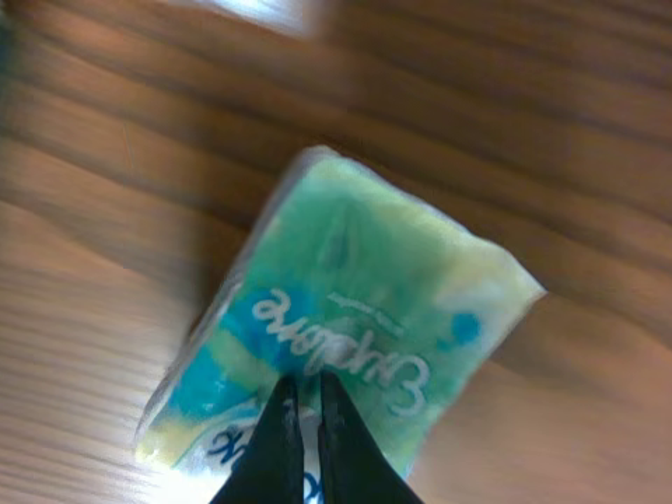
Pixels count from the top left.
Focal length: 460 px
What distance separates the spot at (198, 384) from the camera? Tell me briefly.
About 10.0 cm from the camera.
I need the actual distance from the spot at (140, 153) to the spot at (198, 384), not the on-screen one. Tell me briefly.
About 5.5 cm apart.
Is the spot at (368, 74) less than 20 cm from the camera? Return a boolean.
true
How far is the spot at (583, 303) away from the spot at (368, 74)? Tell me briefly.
Around 7.6 cm, point to point.
